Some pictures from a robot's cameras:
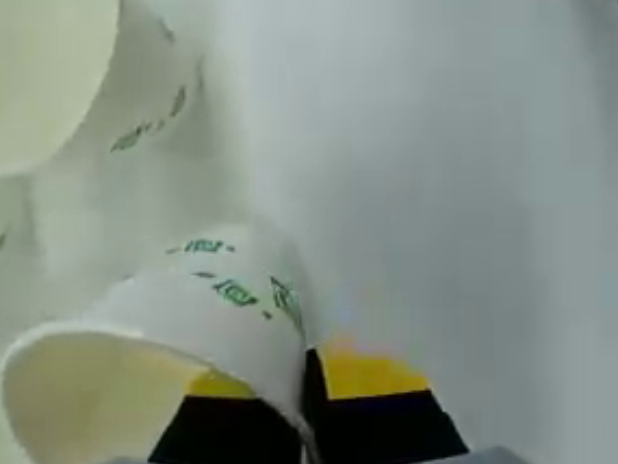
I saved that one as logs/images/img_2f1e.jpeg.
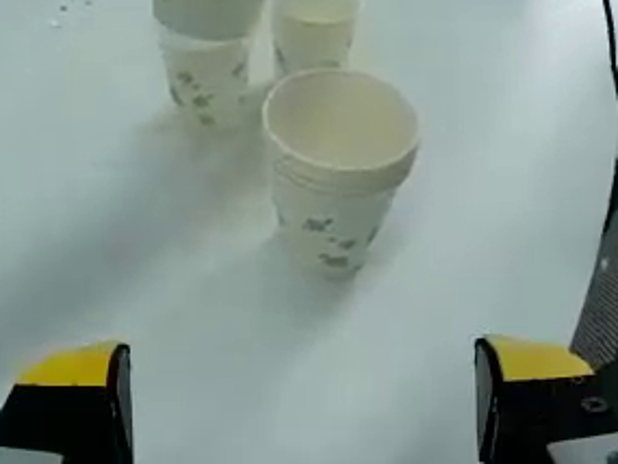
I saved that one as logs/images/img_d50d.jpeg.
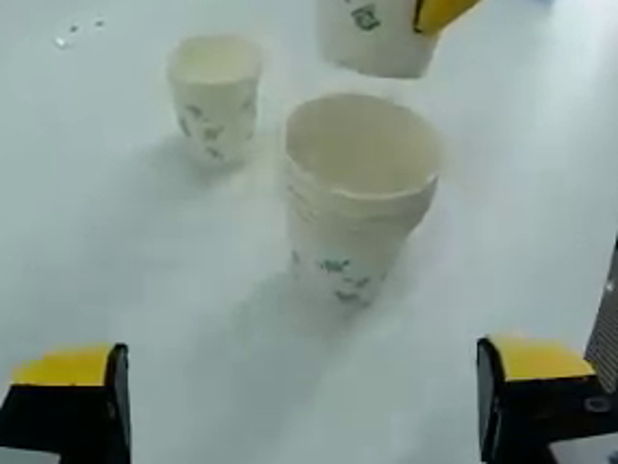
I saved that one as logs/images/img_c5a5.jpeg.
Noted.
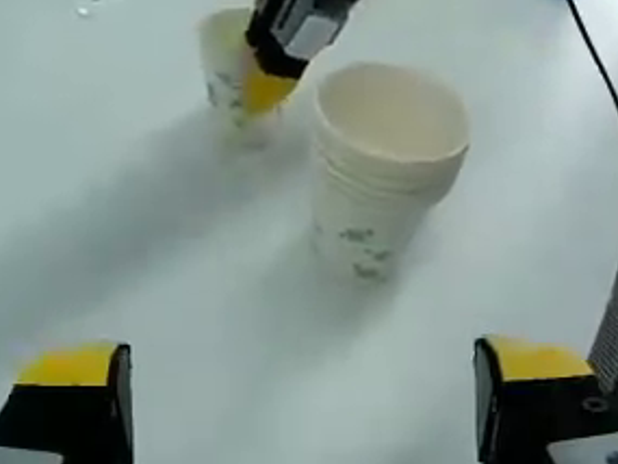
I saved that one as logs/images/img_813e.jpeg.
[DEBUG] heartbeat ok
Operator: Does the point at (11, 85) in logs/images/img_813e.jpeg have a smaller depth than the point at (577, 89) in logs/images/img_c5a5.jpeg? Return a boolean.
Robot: True
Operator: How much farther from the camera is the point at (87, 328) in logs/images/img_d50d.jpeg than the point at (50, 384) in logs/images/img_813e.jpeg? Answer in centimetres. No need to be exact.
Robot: 15 cm.
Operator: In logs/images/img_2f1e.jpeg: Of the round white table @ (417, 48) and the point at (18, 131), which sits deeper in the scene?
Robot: The round white table @ (417, 48).
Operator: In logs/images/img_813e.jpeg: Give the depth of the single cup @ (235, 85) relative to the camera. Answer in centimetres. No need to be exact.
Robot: 30 cm.
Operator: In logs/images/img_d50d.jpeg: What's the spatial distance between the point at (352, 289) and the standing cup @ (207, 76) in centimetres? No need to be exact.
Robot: 17 cm.
